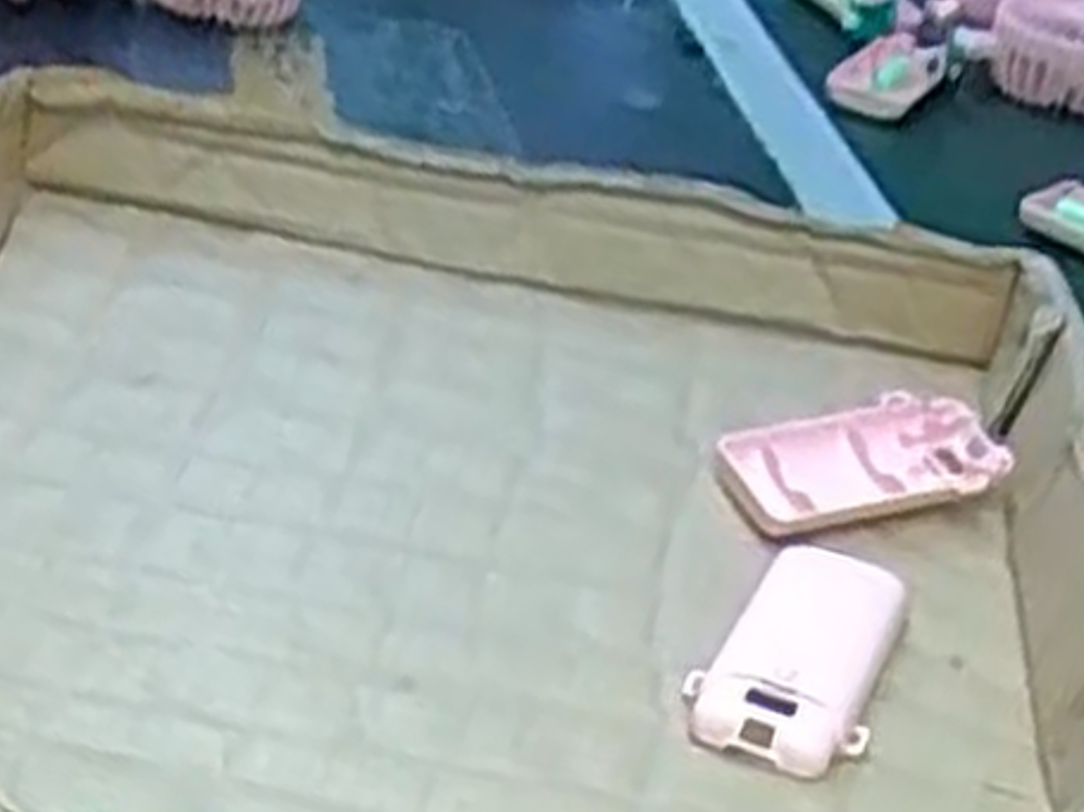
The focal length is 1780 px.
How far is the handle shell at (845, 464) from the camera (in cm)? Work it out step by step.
Endpoints: (726, 492), (991, 433)
True size ≈ 9.0 cm
Apparent size = √((991 − 726)² + (492 − 433)²) = 271 px
Distance from the camera = focal length × true size / apparent size = 1780 × 9.0 / 271 = 59.1 cm
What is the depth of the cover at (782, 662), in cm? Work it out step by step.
Endpoints: (848, 555), (777, 771)
True size ≈ 6.7 cm
Apparent size = √((848 − 777)² + (771 − 555)²) = 227 px
Distance from the camera = focal length × true size / apparent size = 1780 × 6.7 / 227 = 52.5 cm
